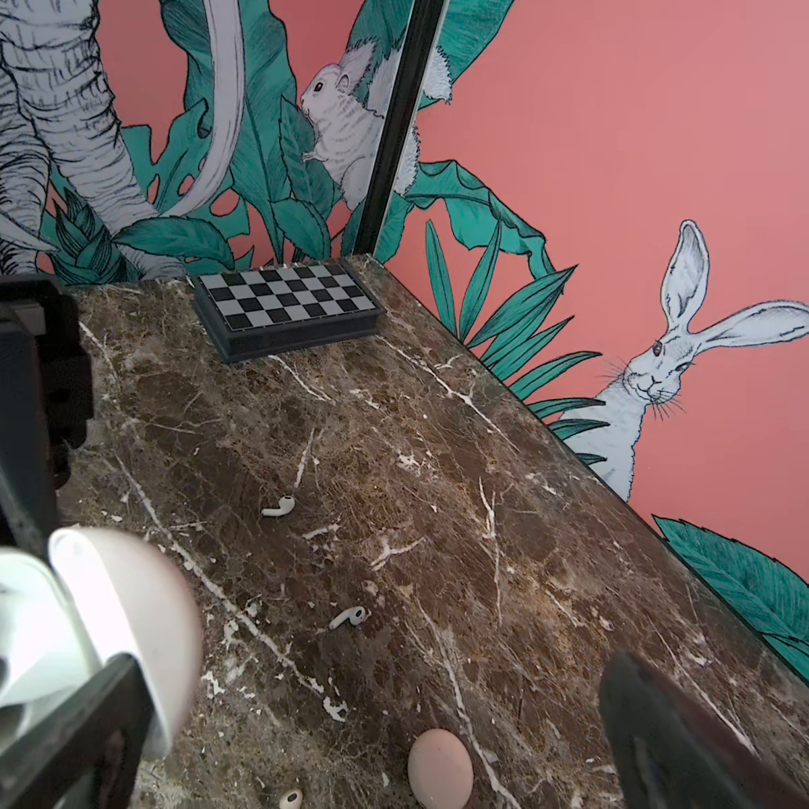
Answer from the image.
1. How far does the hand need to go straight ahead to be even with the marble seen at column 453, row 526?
around 33.7 cm
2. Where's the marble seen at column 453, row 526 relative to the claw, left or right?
right
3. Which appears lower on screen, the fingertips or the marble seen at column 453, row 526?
the fingertips
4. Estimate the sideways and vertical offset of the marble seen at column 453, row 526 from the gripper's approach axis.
right by 9.3 cm; down by 23.9 cm
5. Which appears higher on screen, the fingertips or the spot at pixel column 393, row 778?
the fingertips
